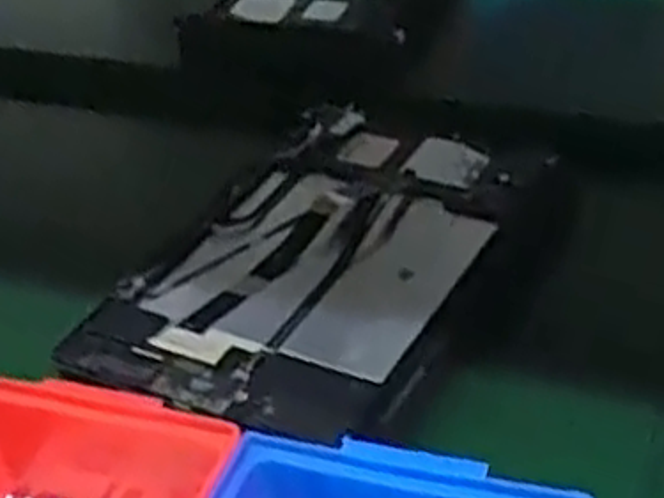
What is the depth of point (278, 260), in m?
0.556
